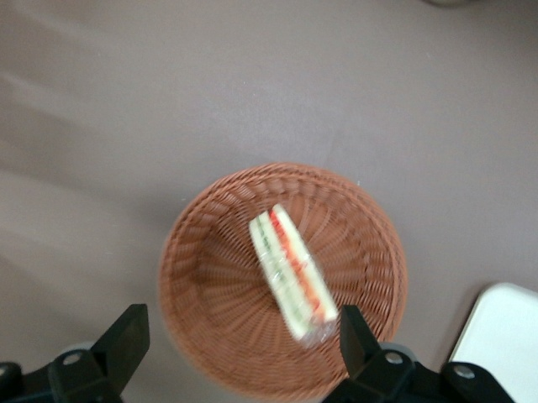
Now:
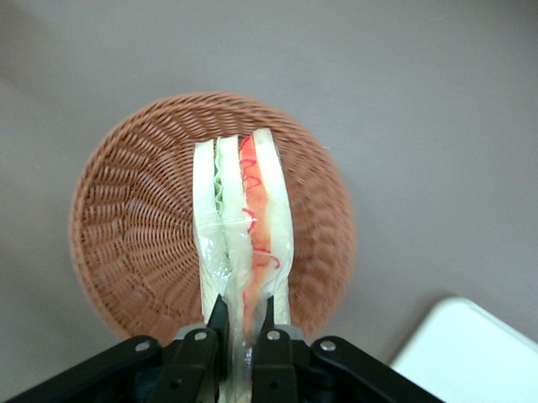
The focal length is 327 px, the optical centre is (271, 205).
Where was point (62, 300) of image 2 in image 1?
[156, 365]
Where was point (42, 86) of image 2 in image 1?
[101, 185]
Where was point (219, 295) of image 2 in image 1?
moved
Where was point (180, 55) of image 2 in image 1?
[216, 133]
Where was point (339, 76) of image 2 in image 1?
[355, 122]
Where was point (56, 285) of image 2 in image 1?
[148, 353]
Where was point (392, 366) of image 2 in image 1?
[452, 354]
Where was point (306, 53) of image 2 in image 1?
[323, 109]
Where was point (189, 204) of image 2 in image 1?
[253, 258]
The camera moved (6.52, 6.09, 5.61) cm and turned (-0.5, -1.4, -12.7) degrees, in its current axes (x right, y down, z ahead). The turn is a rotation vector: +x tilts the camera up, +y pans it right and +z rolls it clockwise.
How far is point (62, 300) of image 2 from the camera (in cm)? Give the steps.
Match in image 1: (156, 365)
Lens distortion: small
With the camera's turn undone = (156, 365) rotated by (0.5, 1.4, 12.7) degrees = (134, 332)
Disparity in x = 134 - 62 = 72 px
Pixels from centre = 134 - 271 = -137 px
Depth = (focal length * move right - pixels from centre * move ahead) / disparity = (327 * 6.52 - (-137) * 5.61) / 72 = (2132.04 - (-768.57)) / 72 = 2900.61 / 72 = 40.3 cm
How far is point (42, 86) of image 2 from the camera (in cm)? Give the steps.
Match in image 1: (101, 185)
Lens distortion: small
With the camera's turn undone = (101, 185) rotated by (0.5, 1.4, 12.7) degrees = (120, 147)
Disparity in x = 120 - 42 = 78 px
Pixels from centre = 120 - 271 = -151 px
Depth = (focal length * move right - pixels from centre * move ahead) / disparity = (327 * 6.52 - (-151) * 5.61) / 78 = (2132.04 - (-847.11)) / 78 = 2979.15 / 78 = 38.2 cm
